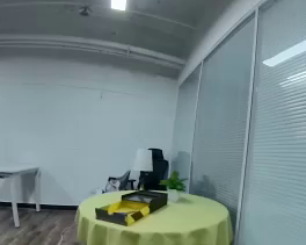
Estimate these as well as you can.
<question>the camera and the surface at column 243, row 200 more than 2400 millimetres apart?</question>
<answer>no</answer>
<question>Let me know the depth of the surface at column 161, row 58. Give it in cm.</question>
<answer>324.6 centimetres</answer>
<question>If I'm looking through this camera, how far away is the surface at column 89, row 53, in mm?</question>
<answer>3626 millimetres</answer>
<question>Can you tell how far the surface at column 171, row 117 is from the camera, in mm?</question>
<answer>3573 millimetres</answer>
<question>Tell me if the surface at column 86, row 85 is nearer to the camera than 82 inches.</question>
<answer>no</answer>
